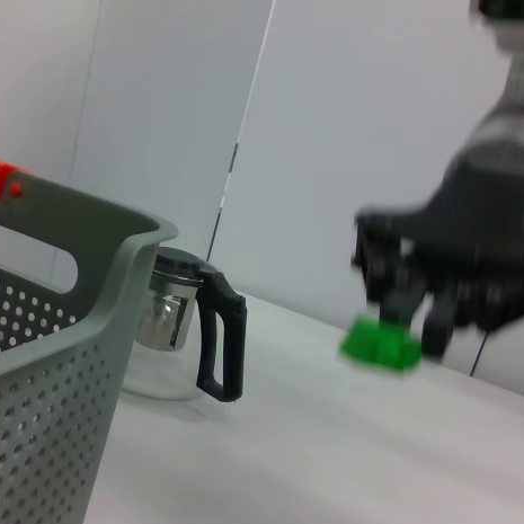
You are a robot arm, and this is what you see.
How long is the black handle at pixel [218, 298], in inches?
4.2

